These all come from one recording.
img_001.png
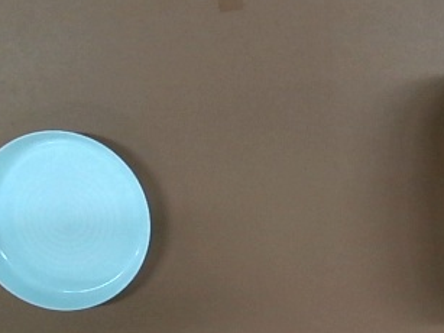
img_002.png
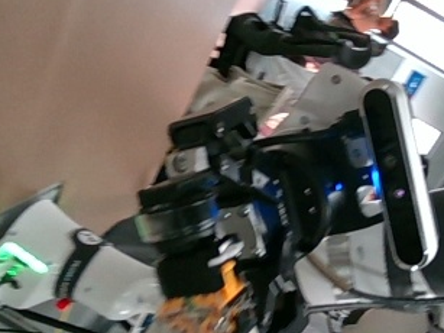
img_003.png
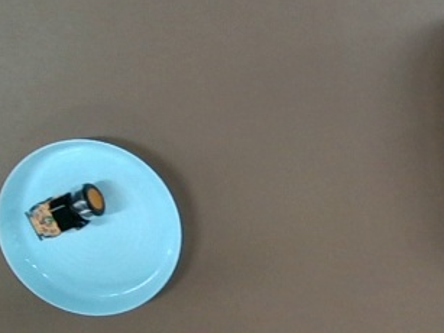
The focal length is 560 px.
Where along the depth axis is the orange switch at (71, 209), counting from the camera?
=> Maybe 55.8 cm.
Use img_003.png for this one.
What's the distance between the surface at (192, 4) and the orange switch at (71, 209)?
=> Approximately 22.6 cm.
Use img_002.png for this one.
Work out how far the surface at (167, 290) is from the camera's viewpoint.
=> Approximately 26.9 cm.
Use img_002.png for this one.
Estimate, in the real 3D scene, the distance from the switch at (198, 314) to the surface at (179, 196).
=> It's about 5.9 cm.
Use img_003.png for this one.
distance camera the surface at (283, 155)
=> It's roughly 55.4 cm from the lens.
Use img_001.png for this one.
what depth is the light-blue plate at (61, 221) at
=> Its depth is about 59.9 cm.
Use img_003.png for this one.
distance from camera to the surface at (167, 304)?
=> I'd estimate 60.2 cm.
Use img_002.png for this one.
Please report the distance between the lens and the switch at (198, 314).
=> Roughly 26.7 cm from the viewpoint.
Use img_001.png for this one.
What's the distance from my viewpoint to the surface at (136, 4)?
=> Its depth is about 56.9 cm.
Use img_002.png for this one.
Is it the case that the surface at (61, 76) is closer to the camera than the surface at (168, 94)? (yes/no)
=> yes
